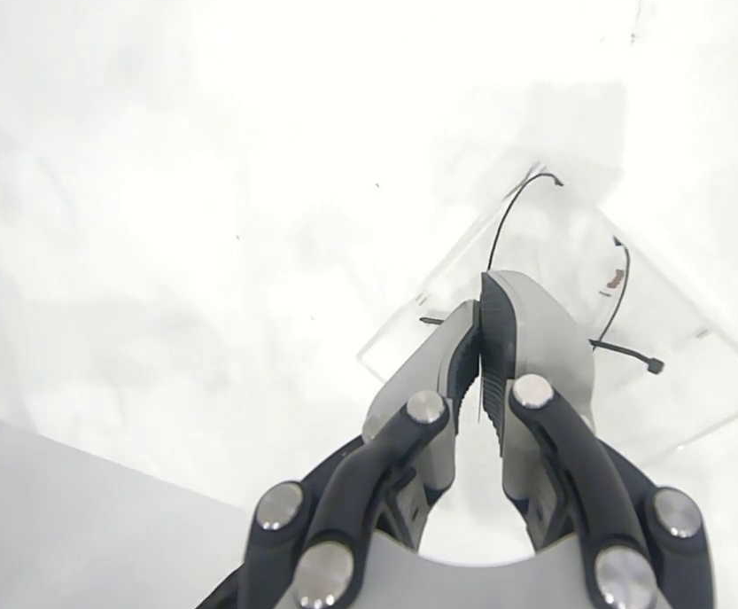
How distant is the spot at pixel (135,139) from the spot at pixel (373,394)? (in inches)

6.3 inches.

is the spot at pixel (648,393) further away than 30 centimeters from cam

Nope.

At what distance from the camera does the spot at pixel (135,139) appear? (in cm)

21.4 centimeters.

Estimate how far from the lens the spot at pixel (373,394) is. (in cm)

20.7 centimeters.

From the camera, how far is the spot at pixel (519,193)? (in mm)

134 millimeters.

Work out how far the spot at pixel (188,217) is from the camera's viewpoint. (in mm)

218 millimeters.

